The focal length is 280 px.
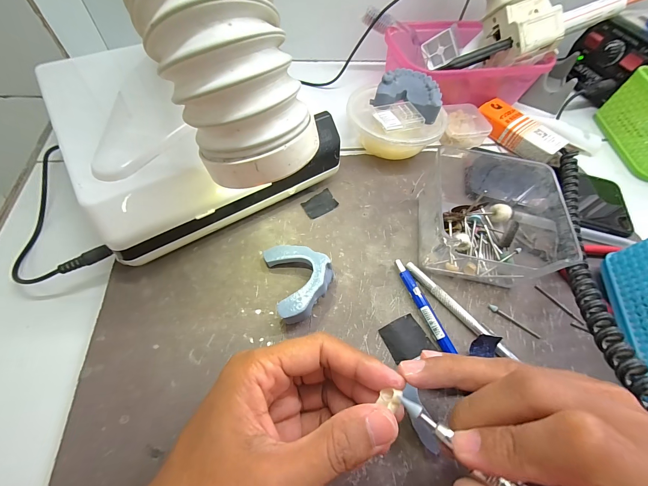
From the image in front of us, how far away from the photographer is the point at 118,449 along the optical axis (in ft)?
0.552

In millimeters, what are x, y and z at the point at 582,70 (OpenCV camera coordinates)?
(369, -246, 402)

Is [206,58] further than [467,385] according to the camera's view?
No

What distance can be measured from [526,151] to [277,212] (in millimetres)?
292

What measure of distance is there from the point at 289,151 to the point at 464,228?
0.192 m

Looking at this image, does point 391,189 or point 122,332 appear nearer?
point 122,332

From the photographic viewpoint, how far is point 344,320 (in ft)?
0.712

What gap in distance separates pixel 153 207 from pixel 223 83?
4.46 inches

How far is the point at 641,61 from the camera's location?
341 millimetres

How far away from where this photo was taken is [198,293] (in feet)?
0.719

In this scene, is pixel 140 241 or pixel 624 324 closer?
pixel 140 241

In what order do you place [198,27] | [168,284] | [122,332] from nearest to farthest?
[198,27]
[122,332]
[168,284]

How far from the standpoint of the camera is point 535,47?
0.303m

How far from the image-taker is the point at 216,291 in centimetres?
22.1

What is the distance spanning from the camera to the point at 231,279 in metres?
0.227

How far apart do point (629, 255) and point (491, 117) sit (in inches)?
7.77

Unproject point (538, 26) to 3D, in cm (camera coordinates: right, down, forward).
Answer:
(22.7, -22.9, 29.8)

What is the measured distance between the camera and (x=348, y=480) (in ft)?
0.551

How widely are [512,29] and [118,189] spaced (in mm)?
406

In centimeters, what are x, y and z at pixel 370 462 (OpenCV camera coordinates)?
(2.9, 13.5, 17.3)

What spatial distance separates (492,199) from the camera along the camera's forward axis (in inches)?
10.76

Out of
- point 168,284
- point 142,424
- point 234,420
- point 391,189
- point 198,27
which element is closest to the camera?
point 198,27

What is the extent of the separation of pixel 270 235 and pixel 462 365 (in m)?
0.176
